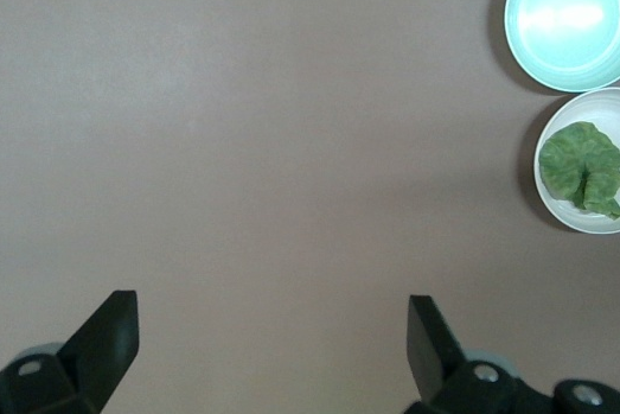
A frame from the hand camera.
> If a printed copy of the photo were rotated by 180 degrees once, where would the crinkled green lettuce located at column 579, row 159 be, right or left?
left
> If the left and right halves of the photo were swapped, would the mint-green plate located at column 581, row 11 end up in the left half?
yes
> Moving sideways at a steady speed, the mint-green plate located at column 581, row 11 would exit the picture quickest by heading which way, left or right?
right
